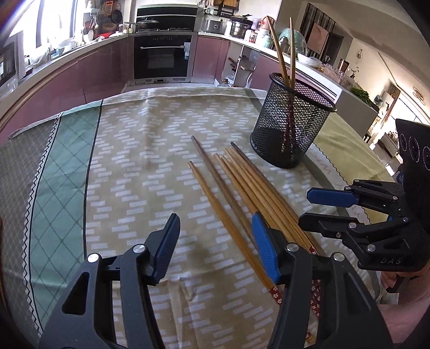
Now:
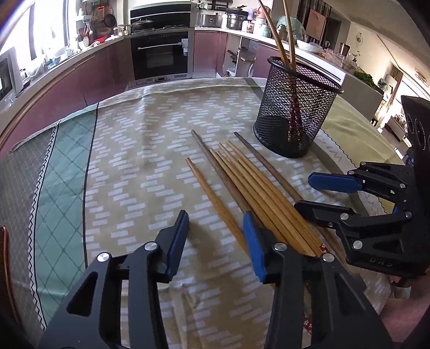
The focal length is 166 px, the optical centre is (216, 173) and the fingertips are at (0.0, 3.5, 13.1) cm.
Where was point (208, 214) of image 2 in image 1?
[205, 214]
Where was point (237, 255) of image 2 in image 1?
[231, 252]
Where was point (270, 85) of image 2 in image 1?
[269, 99]
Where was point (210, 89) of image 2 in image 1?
[211, 97]
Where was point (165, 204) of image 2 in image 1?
[165, 203]
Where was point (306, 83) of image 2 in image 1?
[302, 101]
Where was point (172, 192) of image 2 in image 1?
[173, 193]
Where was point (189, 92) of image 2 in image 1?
[190, 98]
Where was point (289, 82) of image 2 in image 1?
[287, 99]
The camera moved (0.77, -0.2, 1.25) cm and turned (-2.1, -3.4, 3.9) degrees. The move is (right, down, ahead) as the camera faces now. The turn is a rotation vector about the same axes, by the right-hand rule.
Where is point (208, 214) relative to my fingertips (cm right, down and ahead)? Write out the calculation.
Match in image 1: (205, 214)
Lens distortion: small
Without the rotation = (205, 214) rotated by (2.1, 3.4, -3.9) degrees = (217, 208)
Shift in x = 217 - 208 = 9 px, too small to triangulate
Depth by eye ≈ 13.1 cm
Right of the camera = (x - centre x) · depth / focal length = (208 - 216) · 13.1 / 166 = -0.6 cm
Down from the camera = (y - centre y) · depth / focal length = (214 - 173) · 13.1 / 166 = 3.2 cm
Offset = (right, down, depth) - fingertips = (-0.6, 3.2, 13.1) - (0.0, 3.5, 13.1) = (-0.6, -0.3, 0.0) cm
Would the fingertips close on that exact spot? yes
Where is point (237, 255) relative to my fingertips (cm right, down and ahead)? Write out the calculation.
Match in image 1: (231, 252)
Lens distortion: too large to triangulate
Depth by eye ≈ 11.2 cm
Right of the camera ≈ 1.6 cm
Down from the camera ≈ 6.0 cm
Offset = (right, down, depth) - fingertips = (1.6, 6.0, 11.2) - (0.0, 3.5, 13.1) = (1.6, 2.5, -1.9) cm
Would the fingertips close on that exact spot? no
